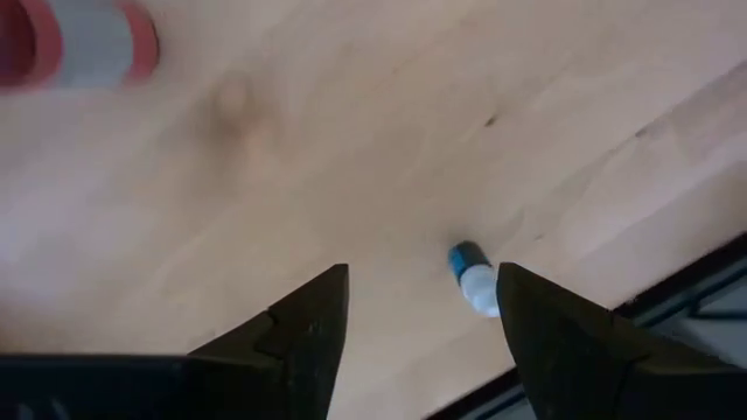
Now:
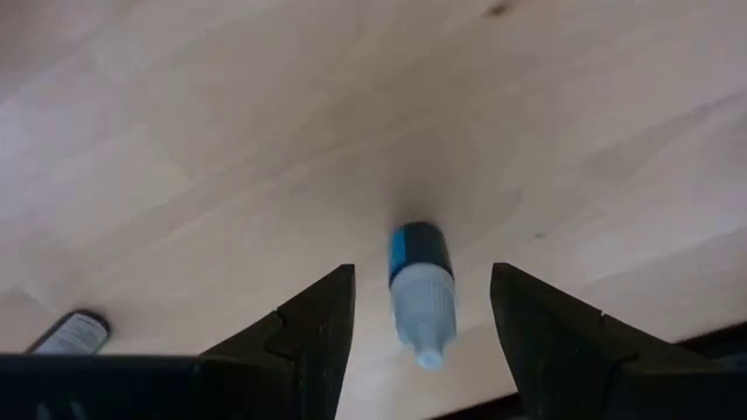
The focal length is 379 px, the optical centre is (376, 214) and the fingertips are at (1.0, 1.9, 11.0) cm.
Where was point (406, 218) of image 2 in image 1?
[456, 241]
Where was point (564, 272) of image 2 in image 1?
[558, 257]
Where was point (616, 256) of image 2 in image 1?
[588, 240]
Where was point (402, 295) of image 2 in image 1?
[468, 287]
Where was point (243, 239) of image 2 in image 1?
[356, 273]
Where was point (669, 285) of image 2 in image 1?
[626, 252]
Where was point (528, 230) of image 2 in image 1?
[530, 235]
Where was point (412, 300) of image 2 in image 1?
[476, 289]
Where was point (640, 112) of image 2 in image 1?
[581, 154]
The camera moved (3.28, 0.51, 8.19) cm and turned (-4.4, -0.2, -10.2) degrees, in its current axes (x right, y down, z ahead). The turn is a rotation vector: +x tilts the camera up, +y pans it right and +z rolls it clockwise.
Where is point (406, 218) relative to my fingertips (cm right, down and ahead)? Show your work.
Same point in image 1: (456, 241)
Lens distortion: small
Without the rotation = (456, 241) rotated by (4.4, 0.2, 10.2) degrees = (454, 226)
Shift in x = 454 - 406 = 48 px
Pixels from centre = 454 - 376 = 78 px
Depth = (focal length · move right - pixels from centre · move ahead) / shift = (379 · 3.28 - 78 · 8.19) / 48 = (1243.12 - 638.82) / 48 = 604.3 / 48 = 12.6 cm
Right of the camera = (x - centre x) · depth / focal length = (406 - 376) · 12.6 / 379 = 1.0 cm
Down from the camera = (y - centre y) · depth / focal length = (218 - 214) · 12.6 / 379 = 0.1 cm
From the fingertips = (right, down, depth) - fingertips = (1.0, 0.1, 12.6) - (1.0, 1.9, 11.0) = (0.0, -1.8, 1.6) cm
Between the fingers? no
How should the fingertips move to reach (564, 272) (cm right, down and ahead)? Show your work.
Same point in image 1: (558, 257)
Lens distortion: small
Without the rotation = (558, 257) rotated by (4.4, 0.2, 10.2) degrees = (550, 259)
Shift in x = 550 - 564 = -14 px
Pixels from centre = 550 - 376 = 174 px
Depth = (focal length · move right - pixels from centre · move ahead) / shift = (379 · 3.28 - 174 · 8.19) / (-14) = (1243.12 - 1425.06) / (-14) = -181.94 / (-14) = 13.0 cm
Right of the camera = (x - centre x) · depth / focal length = (564 - 376) · 13.0 / 379 = 6.4 cm
Down from the camera = (y - centre y) · depth / focal length = (272 - 214) · 13.0 / 379 = 2.0 cm
From the fingertips = (right, down, depth) - fingertips = (6.4, 2.0, 13.0) - (1.0, 1.9, 11.0) = (5.4, 0.1, 2.0) cm
Between the fingers? no
